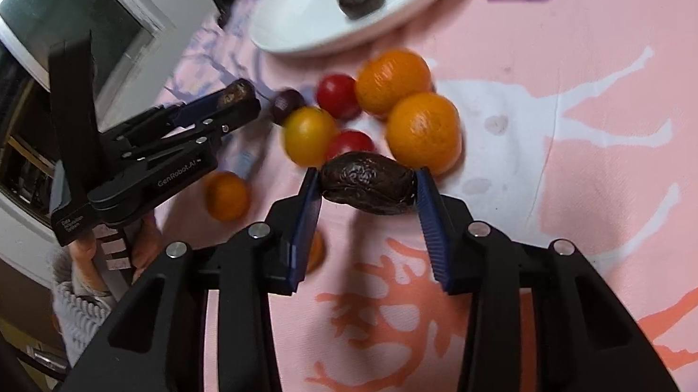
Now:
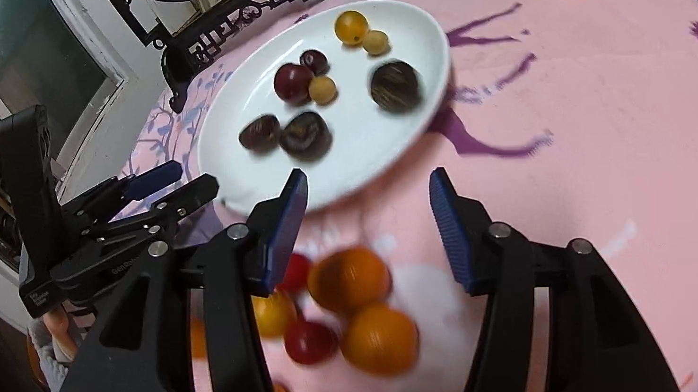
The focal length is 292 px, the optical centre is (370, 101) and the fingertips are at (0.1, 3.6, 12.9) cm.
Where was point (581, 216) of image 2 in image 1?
[599, 40]
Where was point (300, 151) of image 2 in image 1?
[357, 5]
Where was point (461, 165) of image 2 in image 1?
[491, 7]
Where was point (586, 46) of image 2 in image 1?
out of view
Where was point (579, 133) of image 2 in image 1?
out of view
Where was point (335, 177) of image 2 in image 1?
[383, 16]
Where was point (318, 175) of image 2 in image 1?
[370, 17]
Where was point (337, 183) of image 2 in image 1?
[383, 20]
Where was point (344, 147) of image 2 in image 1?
[390, 2]
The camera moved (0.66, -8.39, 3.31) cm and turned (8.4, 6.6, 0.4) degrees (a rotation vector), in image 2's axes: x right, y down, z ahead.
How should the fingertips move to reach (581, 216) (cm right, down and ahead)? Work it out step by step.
Same point in image 1: (599, 40)
Lens distortion: too large to triangulate
Depth ≈ 12.5 cm
Right of the camera ≈ 12.1 cm
Down from the camera ≈ 6.6 cm
From the fingertips = (right, down, depth) - fingertips = (12.1, 6.6, 12.5) - (0.1, 3.6, 12.9) = (12.0, 3.0, -0.4) cm
Would the fingertips close on that exact spot? no
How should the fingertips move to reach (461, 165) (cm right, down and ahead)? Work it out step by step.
Same point in image 1: (491, 7)
Lens distortion: too large to triangulate
Depth ≈ 18.3 cm
Right of the camera ≈ 6.0 cm
Down from the camera ≈ 4.2 cm
From the fingertips = (right, down, depth) - fingertips = (6.0, 4.2, 18.3) - (0.1, 3.6, 12.9) = (5.9, 0.6, 5.4) cm
Would the fingertips close on that exact spot? no
